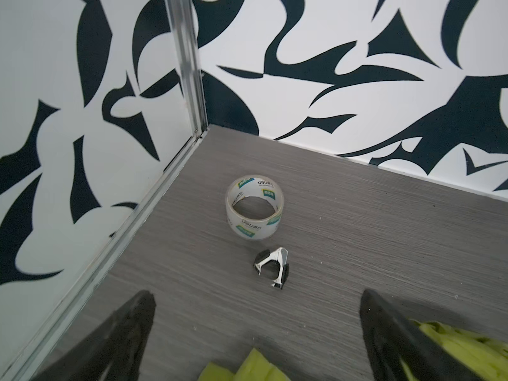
To be in line with the staple remover located at (280, 257), the fingertips should slide 4.1 cm right.
From where the picture was taken, the staple remover located at (280, 257) is about 30.3 cm away.
